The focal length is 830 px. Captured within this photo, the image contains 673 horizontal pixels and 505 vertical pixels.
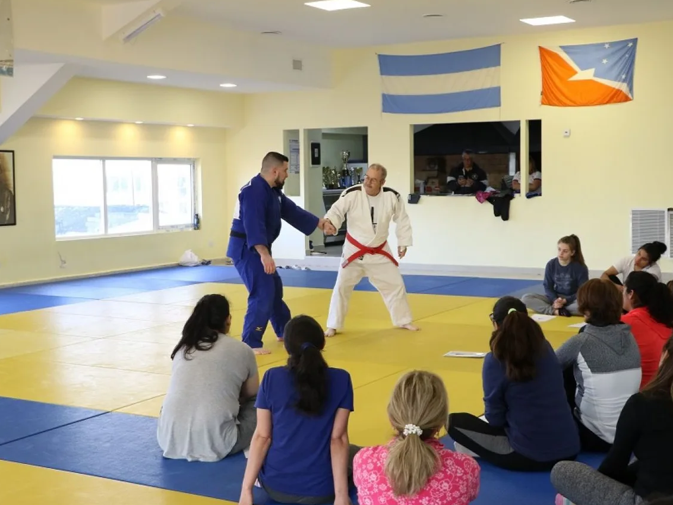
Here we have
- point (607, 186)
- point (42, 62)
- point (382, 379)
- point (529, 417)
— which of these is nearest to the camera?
point (529, 417)

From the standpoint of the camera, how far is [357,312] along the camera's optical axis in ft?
28.9

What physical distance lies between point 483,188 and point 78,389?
27.2 ft

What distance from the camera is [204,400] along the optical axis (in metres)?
4.09

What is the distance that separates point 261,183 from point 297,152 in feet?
24.3

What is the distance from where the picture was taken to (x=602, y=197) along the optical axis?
11525 millimetres

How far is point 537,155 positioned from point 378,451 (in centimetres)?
1099

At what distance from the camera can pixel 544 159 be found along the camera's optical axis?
11.9 meters

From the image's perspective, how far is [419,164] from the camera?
15.0m

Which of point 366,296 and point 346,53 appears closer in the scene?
point 366,296

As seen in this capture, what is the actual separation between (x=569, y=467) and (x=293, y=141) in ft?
37.8

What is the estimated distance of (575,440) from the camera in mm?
3834

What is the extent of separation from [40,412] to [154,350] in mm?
1806

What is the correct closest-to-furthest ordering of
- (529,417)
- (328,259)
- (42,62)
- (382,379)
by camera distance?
(529,417) → (382,379) → (42,62) → (328,259)

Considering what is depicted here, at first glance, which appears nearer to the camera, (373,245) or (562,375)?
(562,375)

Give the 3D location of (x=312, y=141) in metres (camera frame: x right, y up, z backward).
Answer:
(-0.41, 1.91, -14.33)

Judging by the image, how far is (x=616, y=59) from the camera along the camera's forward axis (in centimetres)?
1117

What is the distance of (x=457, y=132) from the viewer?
563 inches

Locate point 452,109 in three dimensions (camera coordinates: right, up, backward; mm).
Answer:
(1750, 2156, -12440)

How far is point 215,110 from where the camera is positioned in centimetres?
1407

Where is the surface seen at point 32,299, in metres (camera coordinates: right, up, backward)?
(-3.65, -0.56, -10.14)

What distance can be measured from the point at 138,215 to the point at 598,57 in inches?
294
